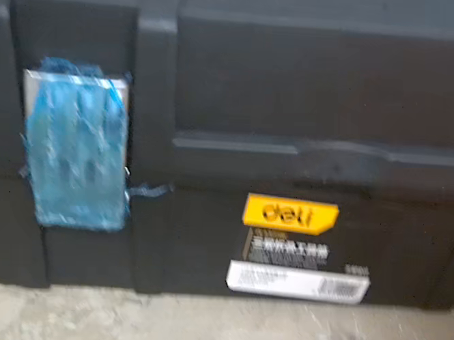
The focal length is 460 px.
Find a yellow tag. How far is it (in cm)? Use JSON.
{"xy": [277, 214], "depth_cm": 24.8}
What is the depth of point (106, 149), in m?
0.211
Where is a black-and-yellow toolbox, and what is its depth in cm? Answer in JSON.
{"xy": [336, 119], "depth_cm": 21.9}
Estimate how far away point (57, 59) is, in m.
0.200
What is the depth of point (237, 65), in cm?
20.5
